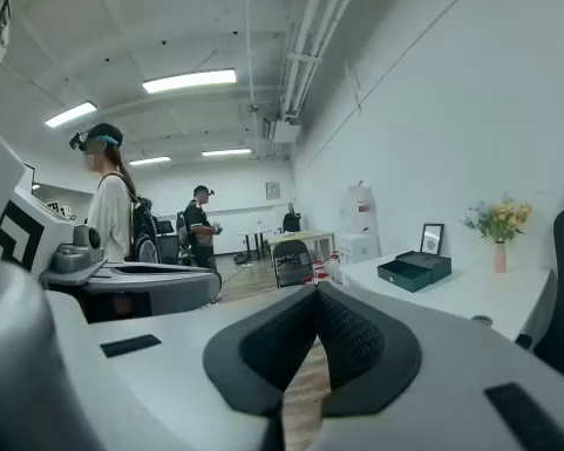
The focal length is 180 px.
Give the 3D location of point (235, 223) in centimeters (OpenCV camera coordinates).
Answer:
(-140.3, -5.3, 536.3)

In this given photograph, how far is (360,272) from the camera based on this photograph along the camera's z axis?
0.917m

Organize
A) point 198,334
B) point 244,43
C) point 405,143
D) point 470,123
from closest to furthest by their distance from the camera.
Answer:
point 198,334, point 470,123, point 405,143, point 244,43

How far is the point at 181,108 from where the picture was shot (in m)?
2.858

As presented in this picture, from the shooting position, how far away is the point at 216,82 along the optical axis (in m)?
1.721

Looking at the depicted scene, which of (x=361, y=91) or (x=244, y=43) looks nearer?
(x=361, y=91)

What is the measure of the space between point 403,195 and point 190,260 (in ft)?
8.584

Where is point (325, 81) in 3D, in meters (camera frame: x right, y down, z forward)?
(0.568, -2.098, 2.011)

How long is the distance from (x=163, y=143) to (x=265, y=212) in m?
3.472

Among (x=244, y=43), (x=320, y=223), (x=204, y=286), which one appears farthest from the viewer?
(x=320, y=223)

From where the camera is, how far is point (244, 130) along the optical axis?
13.451 feet

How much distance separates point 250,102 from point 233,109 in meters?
0.441

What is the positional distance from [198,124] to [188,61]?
1773 millimetres

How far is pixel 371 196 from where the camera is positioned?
1522 millimetres

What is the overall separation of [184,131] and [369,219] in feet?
14.715

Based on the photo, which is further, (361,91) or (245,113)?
(245,113)

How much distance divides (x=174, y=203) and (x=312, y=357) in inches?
215.88

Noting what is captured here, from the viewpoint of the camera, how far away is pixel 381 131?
3.859 feet

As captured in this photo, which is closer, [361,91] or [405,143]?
[405,143]

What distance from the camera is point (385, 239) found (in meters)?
1.413

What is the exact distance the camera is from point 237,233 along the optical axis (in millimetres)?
5383

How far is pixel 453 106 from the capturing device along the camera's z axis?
1.708ft

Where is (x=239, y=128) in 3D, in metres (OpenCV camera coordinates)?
(-1.106, -2.328, 3.945)
